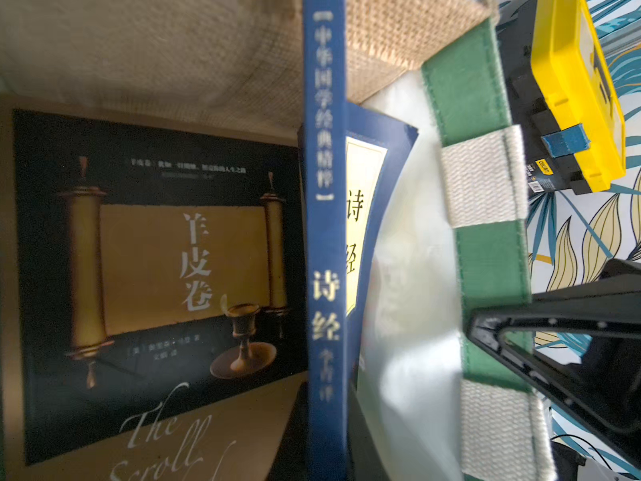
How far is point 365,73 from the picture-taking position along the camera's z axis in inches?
4.46

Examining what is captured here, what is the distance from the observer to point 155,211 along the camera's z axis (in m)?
0.140

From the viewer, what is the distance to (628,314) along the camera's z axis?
0.341 feet

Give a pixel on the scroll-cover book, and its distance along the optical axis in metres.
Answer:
(150, 271), 0.137 metres

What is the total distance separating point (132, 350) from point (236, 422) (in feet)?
0.217

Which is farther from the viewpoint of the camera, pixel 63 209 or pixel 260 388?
pixel 260 388

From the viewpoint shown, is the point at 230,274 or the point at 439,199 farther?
the point at 230,274

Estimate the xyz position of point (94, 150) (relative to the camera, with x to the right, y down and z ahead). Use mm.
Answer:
(-107, -40, 129)

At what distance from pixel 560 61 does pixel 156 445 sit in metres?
0.618

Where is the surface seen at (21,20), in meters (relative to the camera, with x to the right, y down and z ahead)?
(-0.087, -0.060, 0.080)

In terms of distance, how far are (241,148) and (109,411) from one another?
0.458 feet

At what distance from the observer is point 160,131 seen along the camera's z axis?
0.142m

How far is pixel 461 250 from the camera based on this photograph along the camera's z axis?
0.126 m

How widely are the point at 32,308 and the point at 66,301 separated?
1.1 centimetres

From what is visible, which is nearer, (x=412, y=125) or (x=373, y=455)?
(x=373, y=455)

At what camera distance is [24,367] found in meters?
0.115

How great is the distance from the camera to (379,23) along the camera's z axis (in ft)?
0.298

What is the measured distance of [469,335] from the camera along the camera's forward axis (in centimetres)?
12.9
